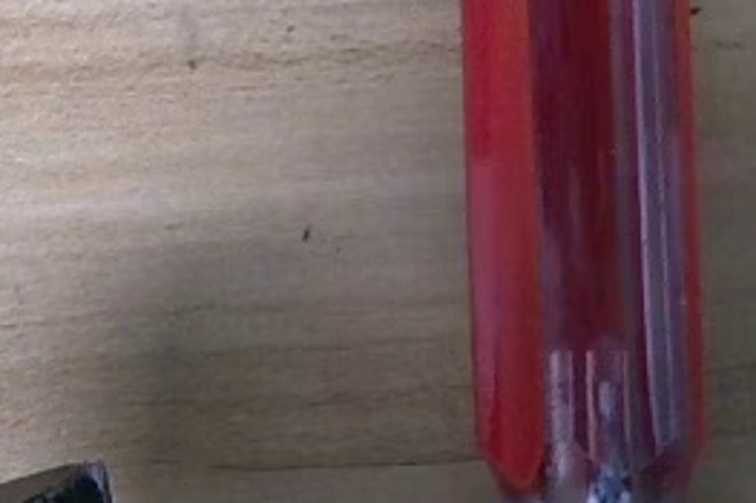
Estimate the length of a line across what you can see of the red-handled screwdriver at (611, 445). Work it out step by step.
Physical span: about 2.0 cm
Opposite edges: (483, 450), (695, 443)
Span in pixels = sqrt((695 - 483)^2 + (450 - 443)^2) = 212 px
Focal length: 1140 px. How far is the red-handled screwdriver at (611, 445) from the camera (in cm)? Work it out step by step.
Distance = focal length * physical span / span in pixels = 1140 * 2.0 / 212 = 10.8 cm
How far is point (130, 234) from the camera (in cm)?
11.9
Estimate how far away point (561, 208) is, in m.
0.10
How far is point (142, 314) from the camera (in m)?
0.12
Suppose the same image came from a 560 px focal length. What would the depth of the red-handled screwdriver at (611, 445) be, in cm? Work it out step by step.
Distance = focal length * physical span / span in pixels = 560 * 2.0 / 212 = 5.3 cm
